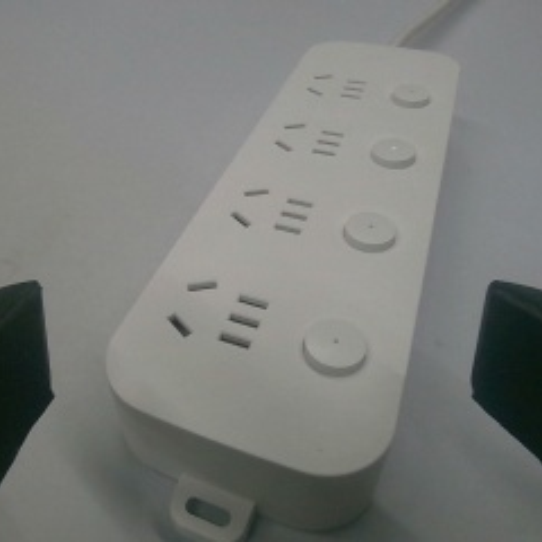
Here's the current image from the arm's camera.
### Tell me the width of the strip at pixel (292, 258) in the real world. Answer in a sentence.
The span of the strip at pixel (292, 258) from edge to edge is 6.6 cm.

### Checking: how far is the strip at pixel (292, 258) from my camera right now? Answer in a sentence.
Along the camera's viewing axis, the strip at pixel (292, 258) is 13.3 cm out.

